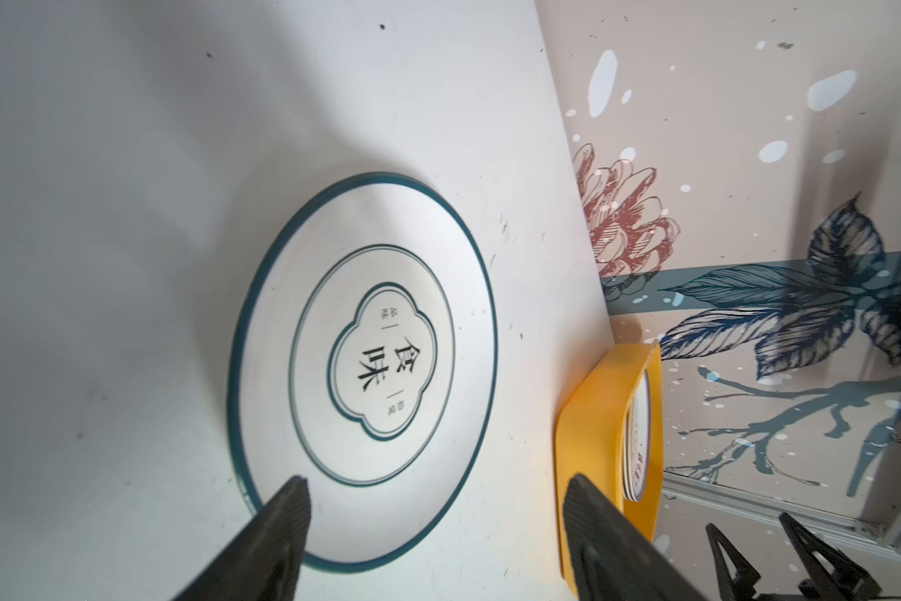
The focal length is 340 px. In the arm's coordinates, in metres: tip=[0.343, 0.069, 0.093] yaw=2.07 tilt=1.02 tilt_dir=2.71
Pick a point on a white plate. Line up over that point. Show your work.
White plate: at (364, 350)
Spot straight below the gripper: (278, 435)
Gap right in the picture ≈ 0.044 m
Gap up in the picture ≈ 0.029 m
Picture right, in the arm's axes = (cos(yaw), sin(yaw)) = (cos(2.07), sin(2.07)) = (-0.479, 0.878)
Picture up, in the arm's axes = (-sin(yaw), cos(yaw)) = (-0.878, -0.479)
Move = gap right · picture right + gap up · picture up = 0.044 · (-0.479, 0.878) + 0.029 · (-0.878, -0.479) = (-0.047, 0.025) m
Target = tip + move = (0.343, 0.069) + (-0.047, 0.025) = (0.296, 0.094) m
Distance to move = √((-0.047)² + 0.025²) = 0.053 m
Already lined up (within 0.02 m)? 0.053 ≥ 0.02, so no
